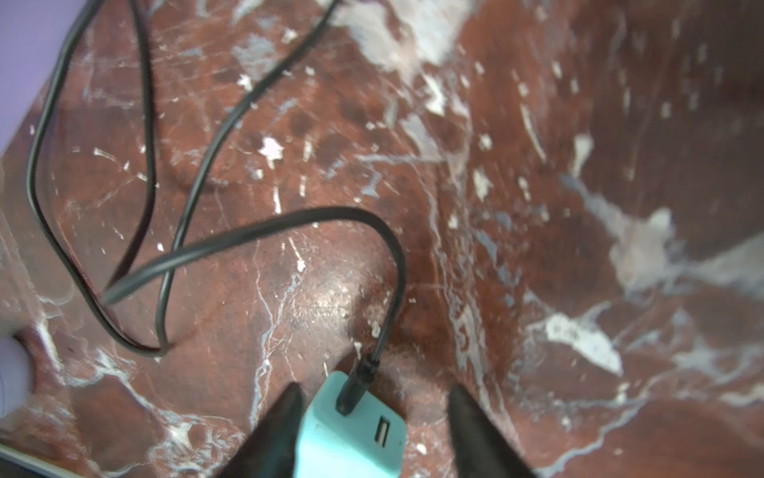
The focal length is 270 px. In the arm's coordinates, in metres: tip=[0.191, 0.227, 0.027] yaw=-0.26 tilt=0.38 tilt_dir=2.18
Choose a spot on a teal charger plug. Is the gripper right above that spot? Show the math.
Teal charger plug: pixel (351, 430)
Where the gripper would land: (388, 358)
Error right in the picture ≈ -0.009 m
Error up in the picture ≈ -0.015 m
Picture right, in the arm's axes = (cos(yaw), sin(yaw)) = (cos(-0.26), sin(-0.26)) = (0.966, -0.257)
Picture up, in the arm's axes = (-sin(yaw), cos(yaw)) = (0.257, 0.966)
Move = error right × picture right + error up × picture up = -0.009 × (0.966, -0.257) + (-0.015) × (0.257, 0.966) = (-0.013, -0.012) m
Goal = tip + move = (0.191, 0.227) + (-0.013, -0.012) = (0.178, 0.215) m
Length of the move = √((-0.013)² + (-0.012)²) = 0.018 m
Lined up (within 0.02 m)? 0.018 < 0.02, so yes
